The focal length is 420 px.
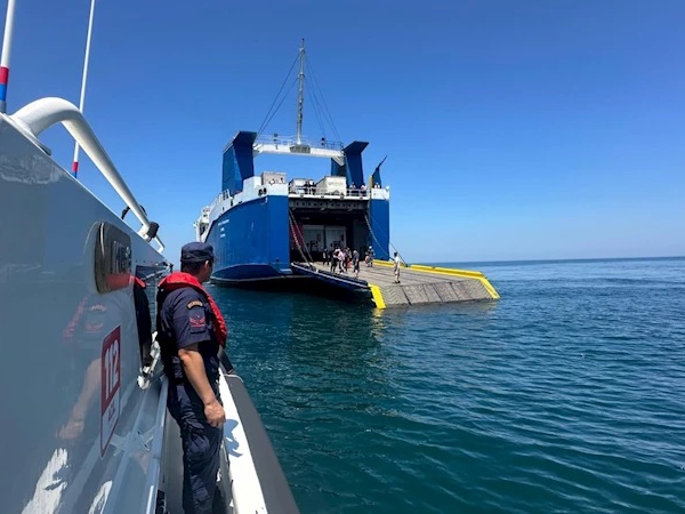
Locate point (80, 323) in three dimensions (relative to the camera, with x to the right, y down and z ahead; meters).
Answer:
(-0.89, 0.23, 1.35)

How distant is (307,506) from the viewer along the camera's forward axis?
355cm

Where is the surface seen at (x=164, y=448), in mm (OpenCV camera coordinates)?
(-1346, 1443, 3067)

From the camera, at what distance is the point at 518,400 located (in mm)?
6318

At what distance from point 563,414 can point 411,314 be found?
7824mm

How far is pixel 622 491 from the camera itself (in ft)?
13.2

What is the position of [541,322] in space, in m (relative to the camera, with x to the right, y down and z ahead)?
(5.99, 2.00, 13.46)

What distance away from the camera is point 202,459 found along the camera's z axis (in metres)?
2.27

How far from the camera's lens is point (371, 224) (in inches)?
867

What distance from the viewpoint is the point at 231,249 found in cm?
2241

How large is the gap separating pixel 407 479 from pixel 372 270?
17.0m

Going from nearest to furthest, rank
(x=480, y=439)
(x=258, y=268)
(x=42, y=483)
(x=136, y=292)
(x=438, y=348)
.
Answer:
(x=42, y=483)
(x=136, y=292)
(x=480, y=439)
(x=438, y=348)
(x=258, y=268)

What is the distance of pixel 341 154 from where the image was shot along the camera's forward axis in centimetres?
2480

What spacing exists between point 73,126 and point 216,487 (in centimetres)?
209

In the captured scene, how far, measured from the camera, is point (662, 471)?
443 cm

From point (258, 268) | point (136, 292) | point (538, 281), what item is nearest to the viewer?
point (136, 292)

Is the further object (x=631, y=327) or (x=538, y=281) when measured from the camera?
(x=538, y=281)

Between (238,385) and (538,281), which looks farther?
(538,281)

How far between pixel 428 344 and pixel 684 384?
4.27 meters

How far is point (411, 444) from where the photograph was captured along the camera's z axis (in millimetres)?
4753

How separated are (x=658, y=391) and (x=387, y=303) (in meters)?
8.54

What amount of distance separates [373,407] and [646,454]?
9.75ft

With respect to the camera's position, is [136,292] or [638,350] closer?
[136,292]
